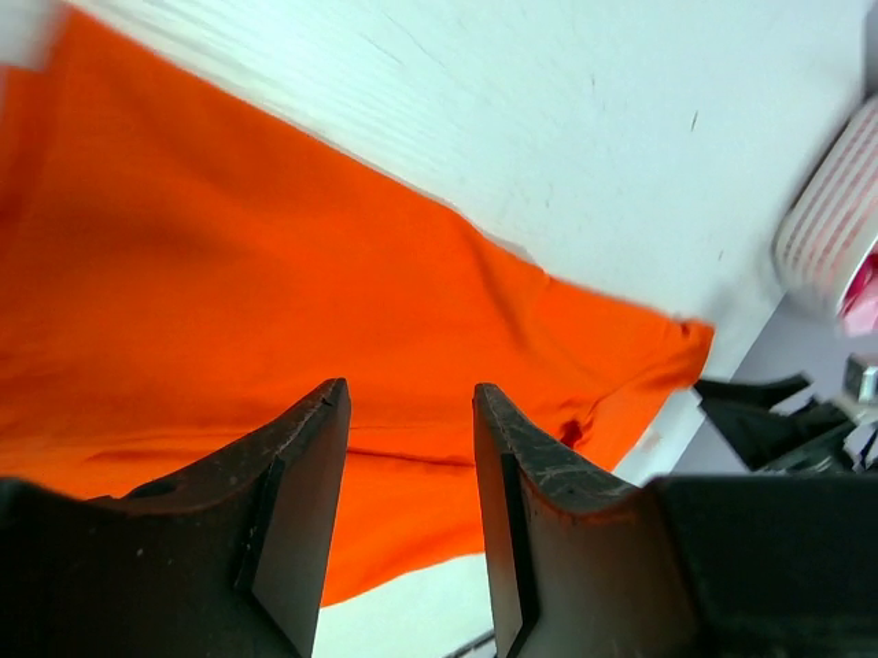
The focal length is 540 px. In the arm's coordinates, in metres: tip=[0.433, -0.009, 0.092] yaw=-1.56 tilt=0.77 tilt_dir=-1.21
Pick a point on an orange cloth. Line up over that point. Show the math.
Orange cloth: pixel (206, 263)
Where the gripper would land: (287, 298)
Error right in the image ≈ -0.024 m
Error up in the image ≈ 0.023 m
Image right, in the arm's axes = (cos(yaw), sin(yaw)) = (cos(-1.56), sin(-1.56)) = (0.011, -1.000)
Image up, in the arm's axes = (-sin(yaw), cos(yaw)) = (1.000, 0.011)
Move = error right × image right + error up × image up = -0.024 × (0.011, -1.000) + 0.023 × (1.000, 0.011) = (0.023, 0.024) m
New position = tip + move = (0.433, -0.009) + (0.023, 0.024) = (0.456, 0.015) m
Length of the move = √(0.023² + 0.024²) = 0.033 m
Lined up already (within 0.02 m)? 0.033 ≥ 0.02, so no
